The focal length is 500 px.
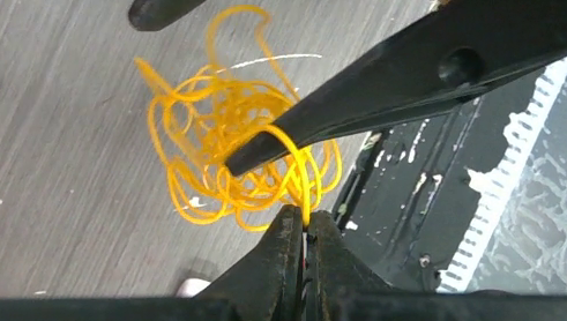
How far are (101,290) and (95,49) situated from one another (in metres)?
0.171

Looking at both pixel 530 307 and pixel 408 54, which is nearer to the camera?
pixel 530 307

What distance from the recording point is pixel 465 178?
1.345 feet

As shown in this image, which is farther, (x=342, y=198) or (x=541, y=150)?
(x=541, y=150)

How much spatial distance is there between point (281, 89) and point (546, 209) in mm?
261

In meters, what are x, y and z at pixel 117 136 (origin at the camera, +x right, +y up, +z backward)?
(-0.115, 0.017, -0.354)

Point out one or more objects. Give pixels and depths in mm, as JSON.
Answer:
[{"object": "dark base plate", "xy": [422, 210], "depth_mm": 408}]

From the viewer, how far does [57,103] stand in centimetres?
34.3

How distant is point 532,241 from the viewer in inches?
17.03

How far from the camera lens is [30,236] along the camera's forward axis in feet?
1.155

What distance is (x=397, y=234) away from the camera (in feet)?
1.336

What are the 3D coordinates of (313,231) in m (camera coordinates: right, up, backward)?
(0.007, -0.017, -0.120)

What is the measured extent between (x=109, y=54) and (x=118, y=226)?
0.121m

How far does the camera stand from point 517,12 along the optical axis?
3.45 inches

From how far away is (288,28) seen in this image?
0.367 metres

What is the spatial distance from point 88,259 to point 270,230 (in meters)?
0.281

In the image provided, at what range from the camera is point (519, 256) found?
1.416 ft

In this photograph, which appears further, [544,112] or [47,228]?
[544,112]
